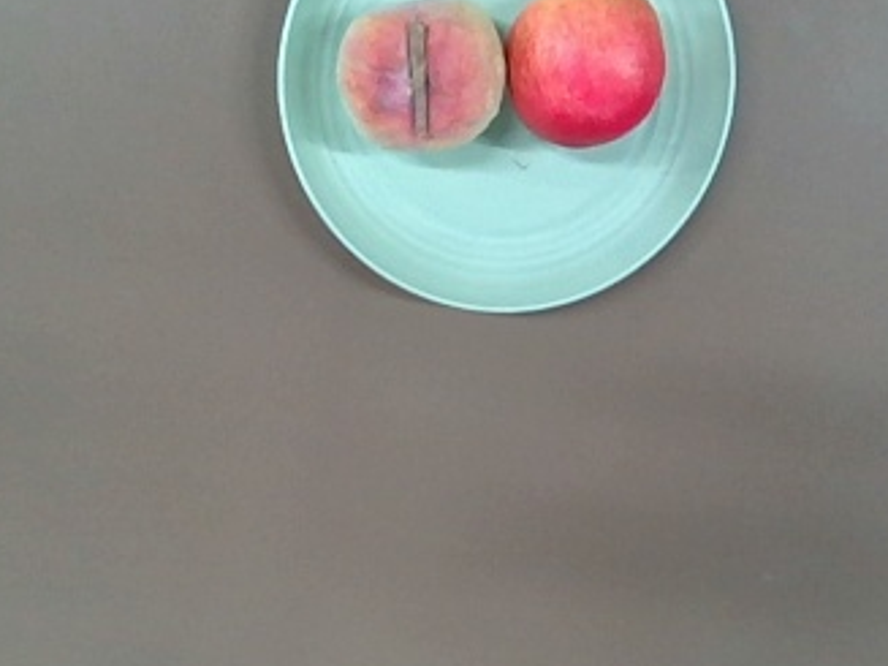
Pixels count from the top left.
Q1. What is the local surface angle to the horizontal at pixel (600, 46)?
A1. around 6°

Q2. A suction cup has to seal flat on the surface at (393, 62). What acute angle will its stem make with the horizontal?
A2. around 77°

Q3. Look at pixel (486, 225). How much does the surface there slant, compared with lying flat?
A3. around 7°

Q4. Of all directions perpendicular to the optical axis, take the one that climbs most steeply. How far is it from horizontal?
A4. around 13°

